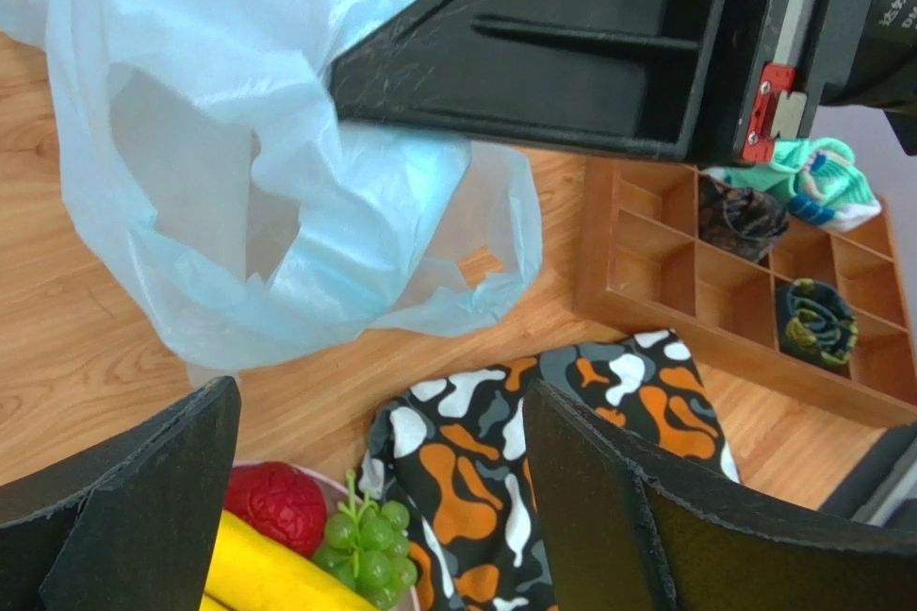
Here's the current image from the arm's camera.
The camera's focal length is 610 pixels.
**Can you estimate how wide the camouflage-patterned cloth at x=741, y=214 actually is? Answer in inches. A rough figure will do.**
approx. 3 in

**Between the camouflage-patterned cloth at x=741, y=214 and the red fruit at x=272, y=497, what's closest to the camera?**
the red fruit

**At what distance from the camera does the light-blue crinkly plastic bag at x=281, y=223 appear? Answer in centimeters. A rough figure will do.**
approx. 16 cm

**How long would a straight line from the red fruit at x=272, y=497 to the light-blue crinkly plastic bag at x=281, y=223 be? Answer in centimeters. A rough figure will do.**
approx. 20 cm

